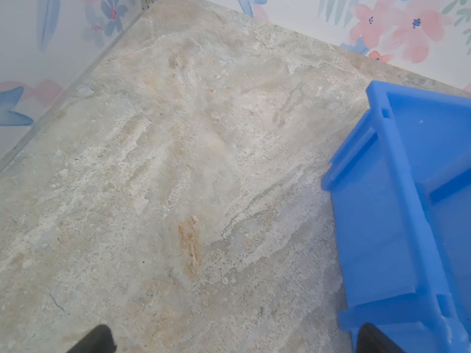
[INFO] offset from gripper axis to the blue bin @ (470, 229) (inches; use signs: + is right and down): (9.6, 2.3)
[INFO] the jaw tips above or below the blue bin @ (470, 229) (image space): below
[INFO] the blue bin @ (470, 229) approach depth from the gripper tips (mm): 150
